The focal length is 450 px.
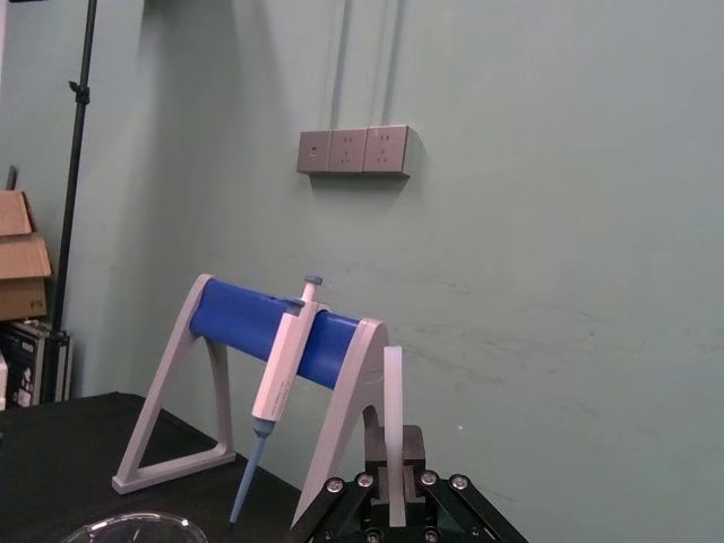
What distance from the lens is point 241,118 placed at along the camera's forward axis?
3.716 ft

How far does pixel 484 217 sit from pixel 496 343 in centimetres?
21.2

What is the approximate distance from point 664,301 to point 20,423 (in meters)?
0.957

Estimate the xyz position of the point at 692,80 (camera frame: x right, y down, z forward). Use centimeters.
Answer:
(44.1, -26.7, 59.6)

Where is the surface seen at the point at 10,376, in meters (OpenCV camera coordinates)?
(-1.340, 0.368, 1.662)

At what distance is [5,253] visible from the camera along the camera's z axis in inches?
61.99

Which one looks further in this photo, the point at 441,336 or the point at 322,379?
the point at 441,336

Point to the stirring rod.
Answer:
[393, 420]

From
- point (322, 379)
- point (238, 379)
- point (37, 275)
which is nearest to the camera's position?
point (322, 379)

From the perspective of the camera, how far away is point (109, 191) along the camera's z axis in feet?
5.009

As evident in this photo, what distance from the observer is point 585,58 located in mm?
672

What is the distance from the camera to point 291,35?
103.7cm

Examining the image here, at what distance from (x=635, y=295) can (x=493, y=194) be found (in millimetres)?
265

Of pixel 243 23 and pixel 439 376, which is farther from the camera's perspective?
pixel 243 23

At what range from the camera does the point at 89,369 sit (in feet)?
5.187

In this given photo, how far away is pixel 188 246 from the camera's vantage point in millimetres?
1247

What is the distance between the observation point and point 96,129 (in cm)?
159.7

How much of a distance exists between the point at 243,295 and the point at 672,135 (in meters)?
0.611
